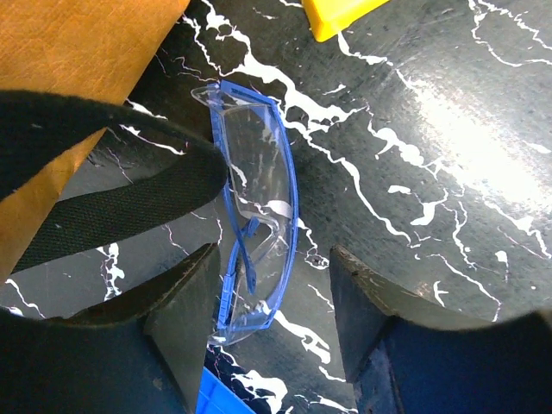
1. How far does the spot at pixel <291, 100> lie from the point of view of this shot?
~17.9 cm
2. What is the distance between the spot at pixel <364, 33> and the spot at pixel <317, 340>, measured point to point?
~18.0 cm
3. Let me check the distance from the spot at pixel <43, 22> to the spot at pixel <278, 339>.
~20.0 cm
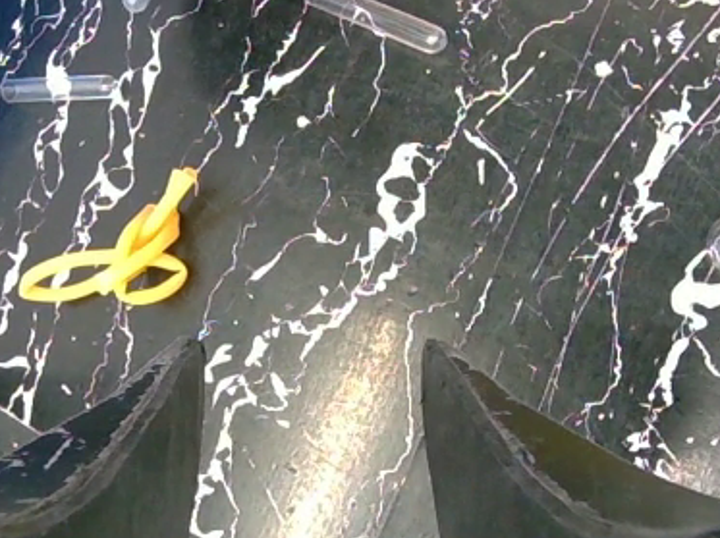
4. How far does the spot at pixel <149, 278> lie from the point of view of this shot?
~37.2 cm
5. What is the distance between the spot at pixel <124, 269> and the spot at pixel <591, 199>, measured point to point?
~21.0 cm
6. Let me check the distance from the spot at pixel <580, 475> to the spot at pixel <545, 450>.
~0.8 cm
